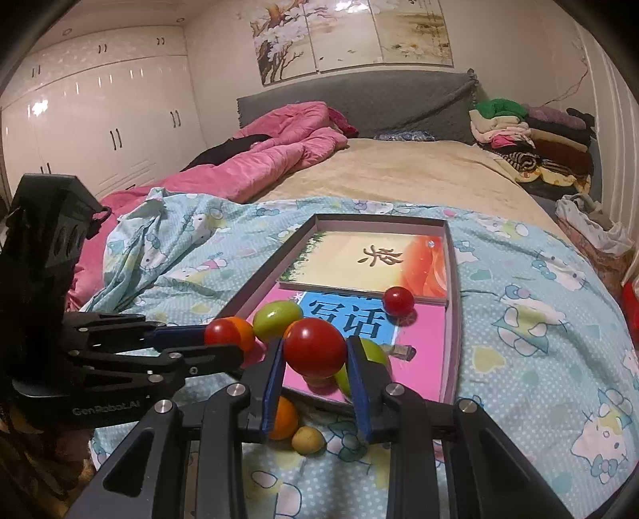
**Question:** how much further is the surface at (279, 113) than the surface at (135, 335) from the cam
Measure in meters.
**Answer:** Roughly 1.40 m.

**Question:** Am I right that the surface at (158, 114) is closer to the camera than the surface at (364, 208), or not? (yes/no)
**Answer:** No.

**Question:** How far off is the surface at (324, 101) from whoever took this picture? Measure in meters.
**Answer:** Roughly 1.63 m.

